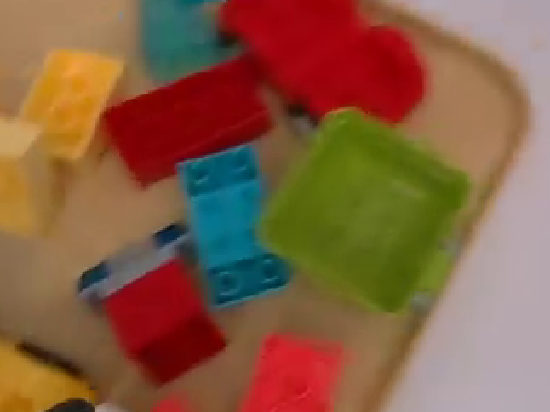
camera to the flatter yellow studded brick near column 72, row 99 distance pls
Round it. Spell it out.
Thirty-one centimetres
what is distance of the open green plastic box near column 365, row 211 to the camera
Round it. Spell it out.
Twenty-seven centimetres
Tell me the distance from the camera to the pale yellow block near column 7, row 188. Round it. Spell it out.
Twenty-nine centimetres
